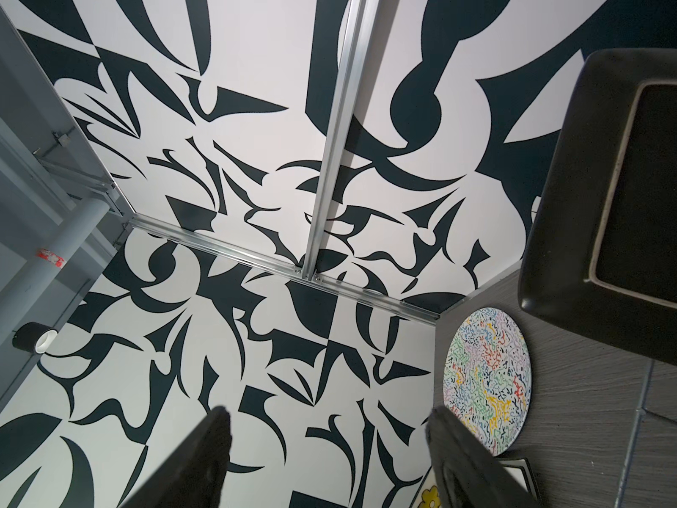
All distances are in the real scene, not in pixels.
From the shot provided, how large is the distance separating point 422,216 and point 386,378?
0.447 meters

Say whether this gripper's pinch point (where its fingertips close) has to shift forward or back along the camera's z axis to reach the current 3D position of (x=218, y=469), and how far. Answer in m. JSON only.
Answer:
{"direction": "back", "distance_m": 0.026}

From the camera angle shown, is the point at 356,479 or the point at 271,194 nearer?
the point at 271,194

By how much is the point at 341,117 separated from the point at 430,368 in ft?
2.278

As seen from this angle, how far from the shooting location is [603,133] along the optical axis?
209 mm

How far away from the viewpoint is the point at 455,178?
0.488 metres

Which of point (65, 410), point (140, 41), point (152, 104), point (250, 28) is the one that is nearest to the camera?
point (250, 28)

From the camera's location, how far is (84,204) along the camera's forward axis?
206.0 centimetres

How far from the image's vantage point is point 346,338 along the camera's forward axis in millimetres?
810

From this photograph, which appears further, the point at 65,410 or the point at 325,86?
the point at 65,410

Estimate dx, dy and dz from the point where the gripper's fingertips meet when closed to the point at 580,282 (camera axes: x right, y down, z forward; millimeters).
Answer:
(171, -33, 108)

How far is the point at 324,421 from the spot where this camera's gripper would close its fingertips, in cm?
69.7

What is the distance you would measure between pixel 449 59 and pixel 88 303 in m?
0.915

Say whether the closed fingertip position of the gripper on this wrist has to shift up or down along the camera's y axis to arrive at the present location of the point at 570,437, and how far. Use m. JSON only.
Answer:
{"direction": "down", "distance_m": 0.169}

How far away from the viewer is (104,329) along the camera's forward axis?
68.6 centimetres

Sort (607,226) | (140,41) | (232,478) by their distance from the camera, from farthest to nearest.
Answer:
(140,41) > (607,226) > (232,478)

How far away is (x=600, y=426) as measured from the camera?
34.3 cm

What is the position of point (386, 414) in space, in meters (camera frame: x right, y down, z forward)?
(0.126, 0.393, 0.741)

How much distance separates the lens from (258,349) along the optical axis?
2.439 feet

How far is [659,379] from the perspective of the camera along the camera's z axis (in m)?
0.304

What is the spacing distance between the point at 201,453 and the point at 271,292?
2.544 ft

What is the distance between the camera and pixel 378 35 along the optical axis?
1.143 ft

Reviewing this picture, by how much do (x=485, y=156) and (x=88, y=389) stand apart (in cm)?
91.7

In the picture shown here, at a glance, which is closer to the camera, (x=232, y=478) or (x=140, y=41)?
(x=232, y=478)

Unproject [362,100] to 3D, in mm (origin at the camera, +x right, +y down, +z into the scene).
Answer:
(34, -209, 415)

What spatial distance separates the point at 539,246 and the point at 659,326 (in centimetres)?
7.9

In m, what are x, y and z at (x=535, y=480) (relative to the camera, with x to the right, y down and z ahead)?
(0.274, 0.294, 0.399)
